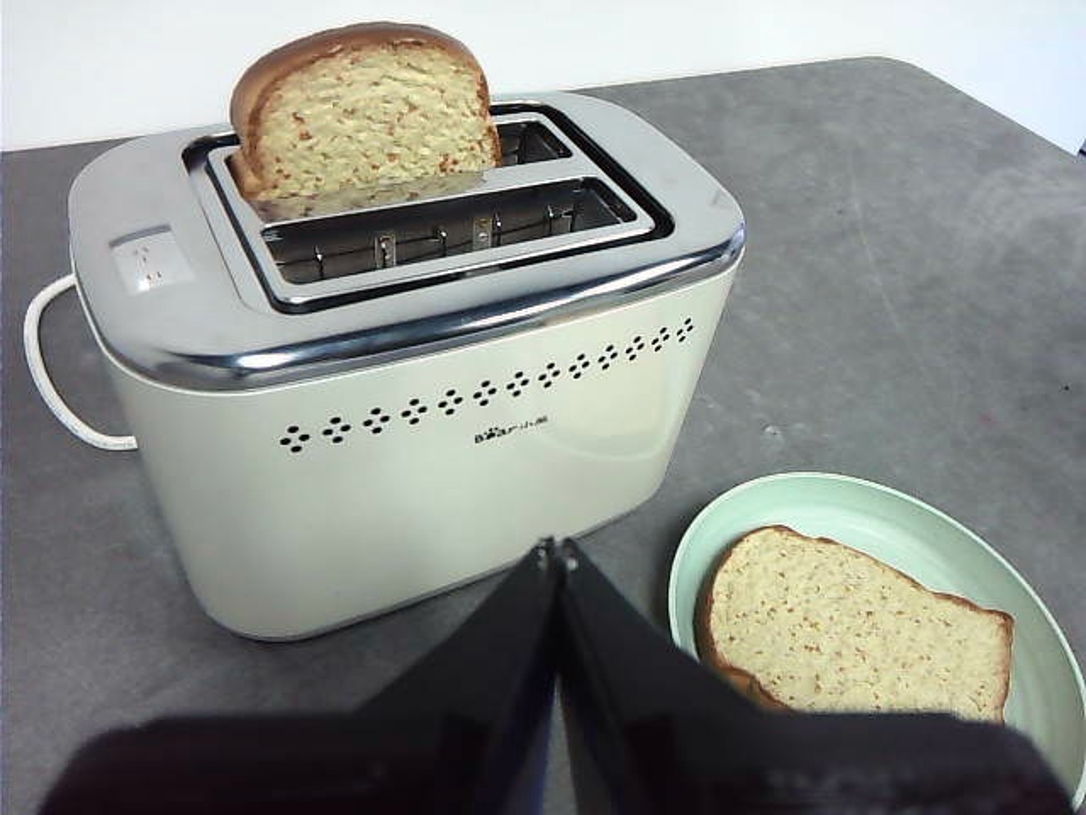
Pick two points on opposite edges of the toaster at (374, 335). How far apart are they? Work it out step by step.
Real size ~ 24.4 cm
Edge pixels: (128, 421), (737, 209)
Size in pixels = sqrt((737 - 128)**2 + (421 - 209)**2) = 645 px
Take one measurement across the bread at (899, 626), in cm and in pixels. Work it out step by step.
Real size ~ 15.3 cm
Edge pixels: (699, 610), (1010, 636)
Size in pixels = sqrt((1010 - 699)**2 + (636 - 610)**2) = 312 px
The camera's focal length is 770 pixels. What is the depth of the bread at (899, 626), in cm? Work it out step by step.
Depth = focal length * real size / size in pixels = 770 * 15.3 / 312 = 37.8 cm
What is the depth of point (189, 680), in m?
0.35
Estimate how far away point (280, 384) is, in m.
0.24
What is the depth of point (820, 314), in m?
0.59
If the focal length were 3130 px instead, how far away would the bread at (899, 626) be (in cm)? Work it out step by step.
Depth = focal length * real size / size in pixels = 3130 * 15.3 / 312 = 153.5 cm
